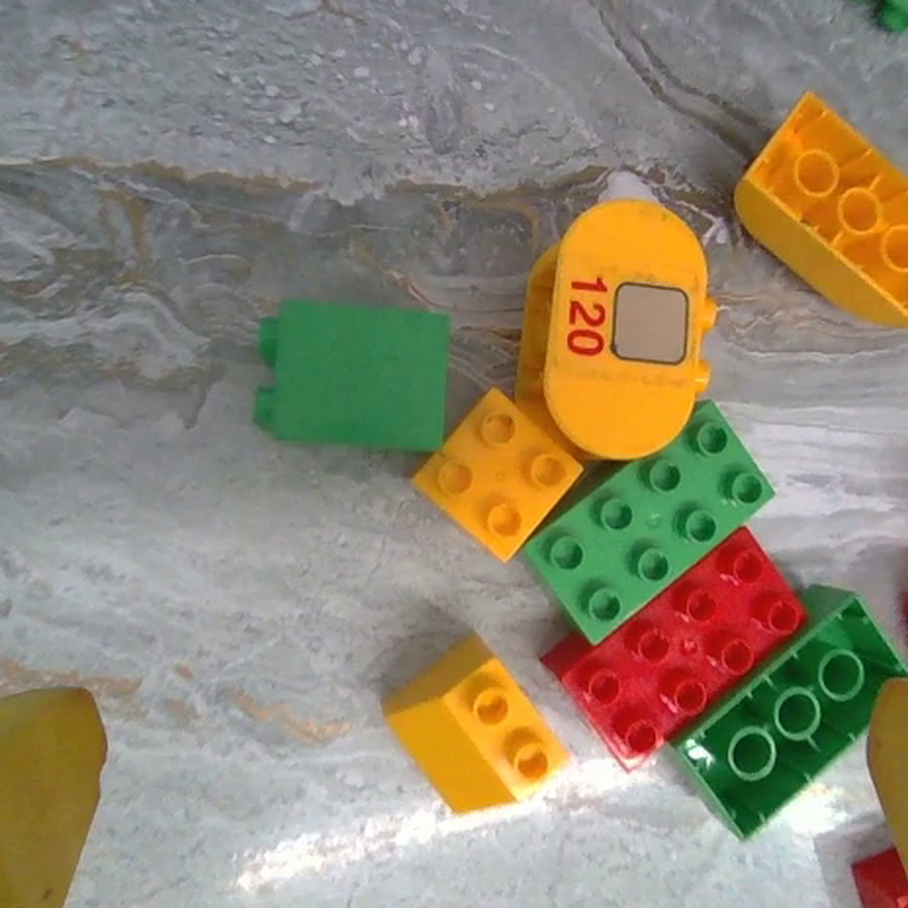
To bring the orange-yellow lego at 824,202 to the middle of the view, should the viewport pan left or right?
right
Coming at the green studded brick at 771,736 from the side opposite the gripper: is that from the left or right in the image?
right
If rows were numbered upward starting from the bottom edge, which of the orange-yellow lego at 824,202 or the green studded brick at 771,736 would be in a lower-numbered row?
the green studded brick
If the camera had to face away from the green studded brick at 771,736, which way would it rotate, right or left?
left
